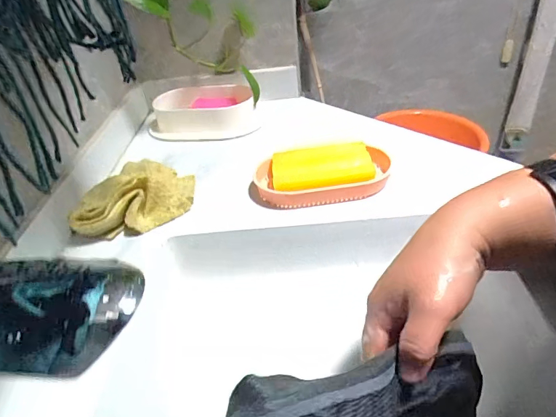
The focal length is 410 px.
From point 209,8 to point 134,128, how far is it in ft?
0.681

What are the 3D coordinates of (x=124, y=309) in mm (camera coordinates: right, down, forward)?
(-51, 34, 136)

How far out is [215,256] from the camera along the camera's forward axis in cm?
42.4

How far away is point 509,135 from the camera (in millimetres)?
1490

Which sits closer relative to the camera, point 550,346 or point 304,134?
point 550,346

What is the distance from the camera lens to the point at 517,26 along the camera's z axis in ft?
4.362

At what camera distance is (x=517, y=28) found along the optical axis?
1.335 metres

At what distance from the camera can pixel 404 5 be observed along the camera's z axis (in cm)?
131.1

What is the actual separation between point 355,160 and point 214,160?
0.229 meters

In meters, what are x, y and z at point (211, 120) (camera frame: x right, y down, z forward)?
(-0.093, -0.123, 0.565)

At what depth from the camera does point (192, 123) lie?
0.566 m

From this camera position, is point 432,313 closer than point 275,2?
Yes

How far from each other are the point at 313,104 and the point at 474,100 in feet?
3.531

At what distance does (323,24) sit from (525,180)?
1137mm

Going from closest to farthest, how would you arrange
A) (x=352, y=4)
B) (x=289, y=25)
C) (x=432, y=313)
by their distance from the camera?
(x=432, y=313), (x=289, y=25), (x=352, y=4)

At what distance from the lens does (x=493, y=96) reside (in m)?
1.441

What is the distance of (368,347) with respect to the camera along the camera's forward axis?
0.975 ft

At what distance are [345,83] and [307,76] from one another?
0.506ft

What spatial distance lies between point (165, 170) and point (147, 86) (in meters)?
0.254

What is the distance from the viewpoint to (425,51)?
1398 millimetres

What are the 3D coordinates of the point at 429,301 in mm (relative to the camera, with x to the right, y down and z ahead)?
(96, 59, 257)

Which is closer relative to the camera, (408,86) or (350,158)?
(350,158)

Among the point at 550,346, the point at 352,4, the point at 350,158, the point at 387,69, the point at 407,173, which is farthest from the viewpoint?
the point at 387,69
